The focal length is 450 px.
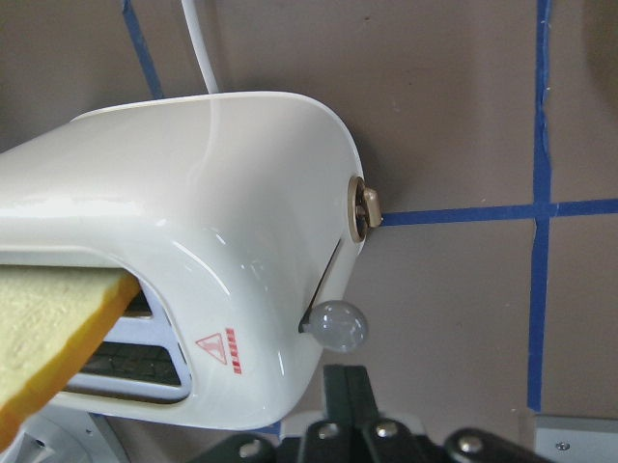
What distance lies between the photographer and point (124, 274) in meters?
0.20

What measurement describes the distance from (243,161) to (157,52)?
0.15 m

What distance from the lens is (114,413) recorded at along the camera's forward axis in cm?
23.1

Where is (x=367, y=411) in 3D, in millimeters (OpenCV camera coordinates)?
(15, 51, 125)

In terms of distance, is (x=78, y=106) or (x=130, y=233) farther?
(x=78, y=106)

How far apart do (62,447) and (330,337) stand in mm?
569

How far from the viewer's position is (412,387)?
385 millimetres

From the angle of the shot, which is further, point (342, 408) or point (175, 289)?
point (175, 289)

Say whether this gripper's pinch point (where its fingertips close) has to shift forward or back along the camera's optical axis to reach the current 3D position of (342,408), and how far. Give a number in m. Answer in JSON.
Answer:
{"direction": "back", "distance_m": 0.033}

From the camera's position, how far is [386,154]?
28.8 cm

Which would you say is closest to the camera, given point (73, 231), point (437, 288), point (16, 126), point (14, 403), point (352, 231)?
point (14, 403)

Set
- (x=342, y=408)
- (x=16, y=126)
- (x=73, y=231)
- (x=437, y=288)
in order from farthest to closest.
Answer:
(x=16, y=126) → (x=437, y=288) → (x=73, y=231) → (x=342, y=408)

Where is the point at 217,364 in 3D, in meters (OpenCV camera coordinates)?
(-0.040, 0.056, 0.184)

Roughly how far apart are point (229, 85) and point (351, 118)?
84 millimetres

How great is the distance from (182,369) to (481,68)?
0.22m

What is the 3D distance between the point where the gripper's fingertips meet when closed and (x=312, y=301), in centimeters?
4.8

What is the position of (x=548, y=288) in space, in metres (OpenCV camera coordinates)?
(0.160, 0.041, 0.304)

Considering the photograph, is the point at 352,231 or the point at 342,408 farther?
the point at 352,231

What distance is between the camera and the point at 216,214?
0.17 metres

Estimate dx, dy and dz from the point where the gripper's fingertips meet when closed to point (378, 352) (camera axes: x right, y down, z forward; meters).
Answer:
(0.042, 0.044, 0.216)

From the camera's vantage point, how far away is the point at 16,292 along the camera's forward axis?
0.639ft

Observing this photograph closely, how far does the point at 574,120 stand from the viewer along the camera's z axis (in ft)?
0.81

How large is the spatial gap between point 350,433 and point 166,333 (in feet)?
0.34

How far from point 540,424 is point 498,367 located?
0.215 feet

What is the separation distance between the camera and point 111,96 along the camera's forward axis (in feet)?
1.06

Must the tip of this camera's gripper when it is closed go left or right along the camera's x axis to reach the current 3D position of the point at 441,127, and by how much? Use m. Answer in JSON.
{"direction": "right", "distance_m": 0.066}

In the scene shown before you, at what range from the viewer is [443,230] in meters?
0.30
